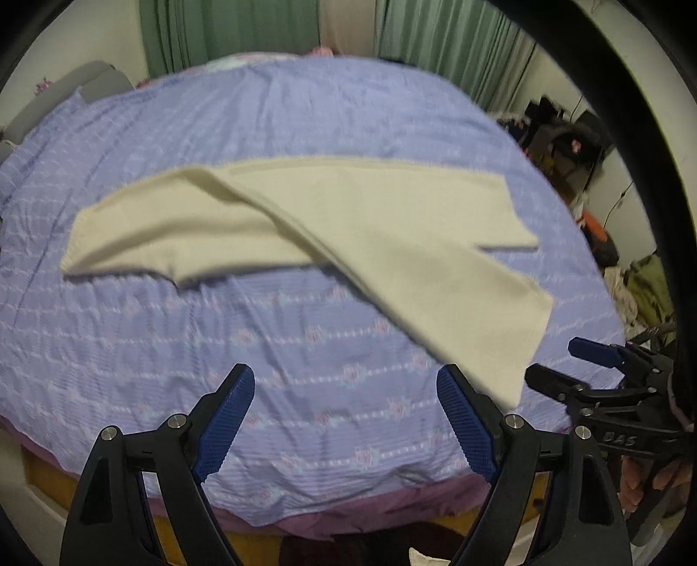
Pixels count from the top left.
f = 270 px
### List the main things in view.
Bed, patterned bedspread, cream cloth, green curtains, black grippers, part of a hand, clutter

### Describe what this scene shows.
A wide-angle view shows a bed with a patterned bluish-purple cover and a cream cloth lying partly folded across it. Green curtains hang behind the bed, and assorted belongings are piled along the right side. Black gripper fingers with blue pads reach in from the bottom, and a hand is partly visible at the lower right near another black gripper.

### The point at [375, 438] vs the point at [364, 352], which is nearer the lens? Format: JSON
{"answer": "point at [375, 438]"}

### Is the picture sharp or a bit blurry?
The picture is somewhat soft and blurry, especially toward the back of the room.

